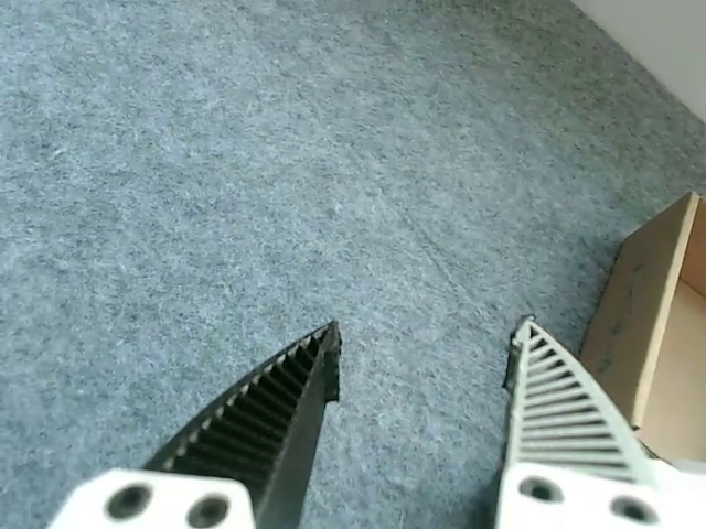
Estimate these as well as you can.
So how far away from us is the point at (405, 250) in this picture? 25.8 centimeters.
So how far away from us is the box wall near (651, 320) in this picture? 21.6 centimeters.
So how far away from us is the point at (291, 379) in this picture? 10.9 centimeters.
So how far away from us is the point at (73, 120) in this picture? 23.7 centimeters.
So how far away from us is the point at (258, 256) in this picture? 23.1 centimeters.
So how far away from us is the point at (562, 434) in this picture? 8.9 centimeters.
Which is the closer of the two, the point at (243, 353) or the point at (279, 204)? The point at (243, 353).
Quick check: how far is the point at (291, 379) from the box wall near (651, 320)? 17.8 centimeters.
